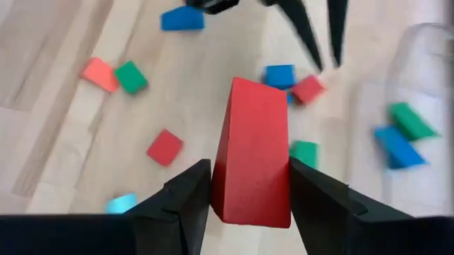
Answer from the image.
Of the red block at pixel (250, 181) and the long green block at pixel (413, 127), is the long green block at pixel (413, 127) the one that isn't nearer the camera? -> yes
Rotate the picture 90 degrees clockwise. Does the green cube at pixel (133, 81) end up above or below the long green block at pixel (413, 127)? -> above
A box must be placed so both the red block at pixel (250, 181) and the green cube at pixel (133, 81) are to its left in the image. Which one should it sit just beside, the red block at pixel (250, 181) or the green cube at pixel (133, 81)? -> the red block
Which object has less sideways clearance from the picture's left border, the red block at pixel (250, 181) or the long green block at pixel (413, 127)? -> the red block
